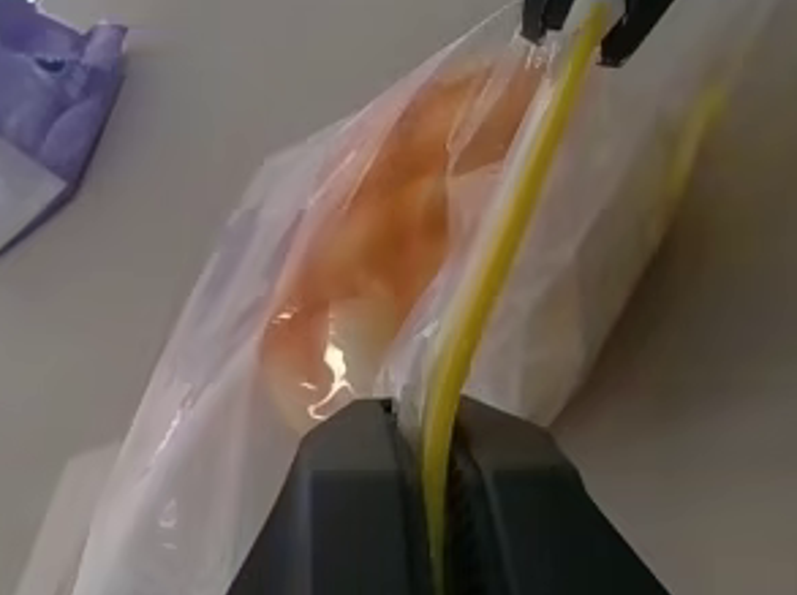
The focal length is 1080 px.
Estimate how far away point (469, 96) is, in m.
0.195
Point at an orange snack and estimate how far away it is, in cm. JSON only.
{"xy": [371, 243], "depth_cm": 19.4}
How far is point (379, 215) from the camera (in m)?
0.195
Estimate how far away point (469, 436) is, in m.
0.084
